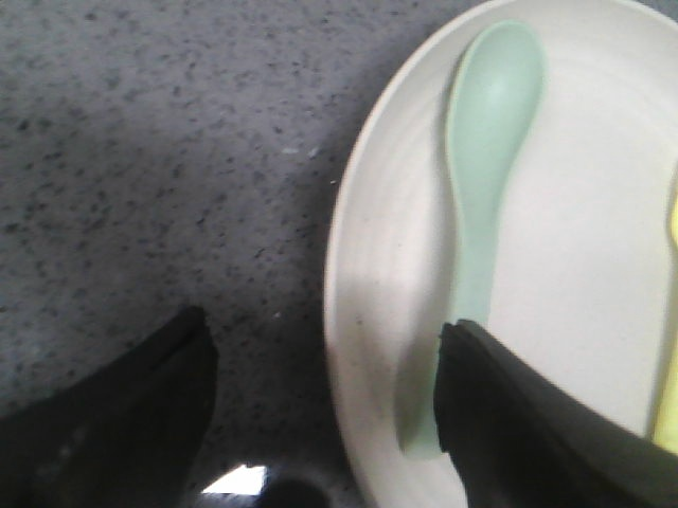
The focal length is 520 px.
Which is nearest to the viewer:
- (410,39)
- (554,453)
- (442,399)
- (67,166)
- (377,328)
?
(554,453)

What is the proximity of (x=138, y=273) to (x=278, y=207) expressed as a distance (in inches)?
1.84

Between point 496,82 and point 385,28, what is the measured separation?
0.156 ft

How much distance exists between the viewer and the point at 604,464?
0.07 m

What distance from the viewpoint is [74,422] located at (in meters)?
0.07

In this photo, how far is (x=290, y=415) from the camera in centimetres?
15.8

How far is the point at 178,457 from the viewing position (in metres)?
0.10

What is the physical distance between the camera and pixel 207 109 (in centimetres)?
16.6

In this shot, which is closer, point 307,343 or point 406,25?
point 307,343

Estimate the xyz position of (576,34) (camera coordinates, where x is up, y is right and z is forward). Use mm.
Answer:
(77, 93, 206)

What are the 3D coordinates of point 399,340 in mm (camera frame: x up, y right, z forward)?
(-37, 20, 174)

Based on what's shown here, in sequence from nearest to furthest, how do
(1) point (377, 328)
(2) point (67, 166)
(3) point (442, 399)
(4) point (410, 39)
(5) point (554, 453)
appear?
(5) point (554, 453), (3) point (442, 399), (2) point (67, 166), (1) point (377, 328), (4) point (410, 39)

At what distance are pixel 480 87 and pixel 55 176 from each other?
136 millimetres

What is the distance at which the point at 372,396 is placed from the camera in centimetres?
15.9

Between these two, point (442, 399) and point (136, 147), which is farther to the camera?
point (136, 147)

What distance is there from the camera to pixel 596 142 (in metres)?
0.22

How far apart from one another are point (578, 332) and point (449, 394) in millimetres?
111

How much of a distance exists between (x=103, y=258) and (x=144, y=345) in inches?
2.42

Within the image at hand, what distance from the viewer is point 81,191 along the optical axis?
0.15 meters

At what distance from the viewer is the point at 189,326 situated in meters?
0.11

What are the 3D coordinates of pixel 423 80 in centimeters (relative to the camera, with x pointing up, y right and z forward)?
(4.8, 2.7, 16.7)

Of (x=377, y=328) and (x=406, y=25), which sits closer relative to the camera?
(x=377, y=328)

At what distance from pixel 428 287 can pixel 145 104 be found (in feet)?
0.36
